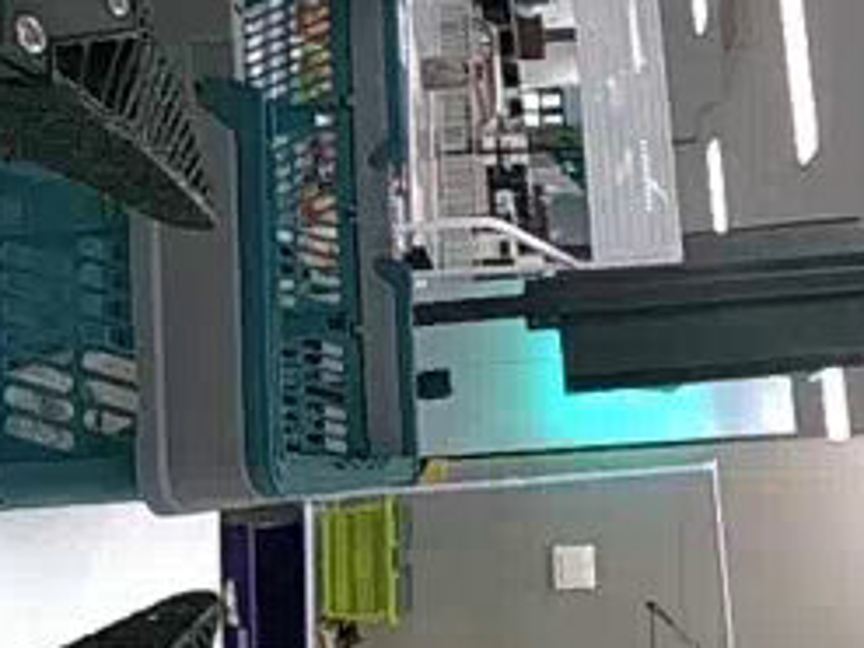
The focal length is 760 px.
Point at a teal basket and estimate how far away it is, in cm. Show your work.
Pixel: (12, 362)
Edge pixels: (5, 161), (13, 507)
Size in the image = sqrt((13 - 5)^2 + (507 - 161)^2) = 346 px
Actual size ≈ 15.6 cm
Distance = focal length * actual size / size in the image = 760 * 15.6 / 346 = 34.3 cm
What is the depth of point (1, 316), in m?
0.34
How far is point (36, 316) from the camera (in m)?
0.34
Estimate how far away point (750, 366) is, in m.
1.68
